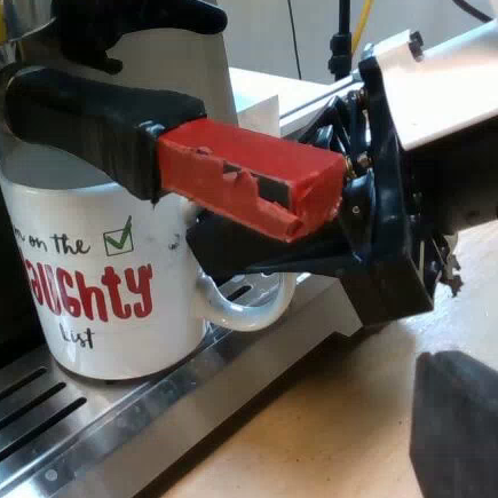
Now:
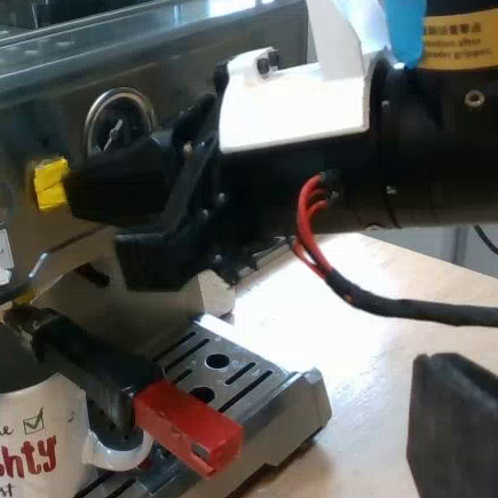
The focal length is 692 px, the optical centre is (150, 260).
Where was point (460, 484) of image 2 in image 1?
on the gripper
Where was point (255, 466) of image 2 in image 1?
[326, 333]
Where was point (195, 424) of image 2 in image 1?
[262, 157]
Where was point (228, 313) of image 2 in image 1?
hidden
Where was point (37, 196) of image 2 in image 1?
out of view
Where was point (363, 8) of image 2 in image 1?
out of view
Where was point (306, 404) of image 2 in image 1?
hidden
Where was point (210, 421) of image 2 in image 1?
[288, 153]
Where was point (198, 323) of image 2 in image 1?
hidden
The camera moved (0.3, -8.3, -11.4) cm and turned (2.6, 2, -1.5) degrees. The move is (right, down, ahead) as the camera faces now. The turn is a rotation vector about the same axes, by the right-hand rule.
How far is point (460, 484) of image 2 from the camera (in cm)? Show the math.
In image 1: it moves with the camera, so can't triangulate
Depth by eye ≈ 10.1 cm
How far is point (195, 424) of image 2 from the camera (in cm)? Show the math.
In image 1: (262, 157)
Lens distortion: small
Corrected for the turn = (262, 157) rotated by (-2.6, -2, 1.5) degrees = (239, 192)
Shift in y = 192 − 424 = -232 px
Pixels from centre = 192 − 260 = -68 px
Depth = (focal length × move down − pixels from centre × move ahead) ÷ shift = (692 × (-8.3) − (-68) × (-11.4)) ÷ (-232) = (-5743.6 − 775.2) ÷ (-232) = -6518.8 ÷ (-232) = 28.1 cm
